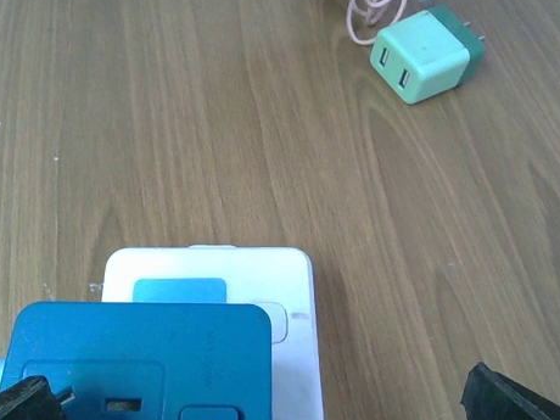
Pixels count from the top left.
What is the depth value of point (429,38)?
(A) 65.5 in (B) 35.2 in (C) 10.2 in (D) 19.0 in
C
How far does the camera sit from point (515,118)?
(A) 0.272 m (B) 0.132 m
A
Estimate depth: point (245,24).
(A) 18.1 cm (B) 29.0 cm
B
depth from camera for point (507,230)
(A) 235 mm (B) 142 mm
A
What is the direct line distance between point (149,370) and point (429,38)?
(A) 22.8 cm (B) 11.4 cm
A
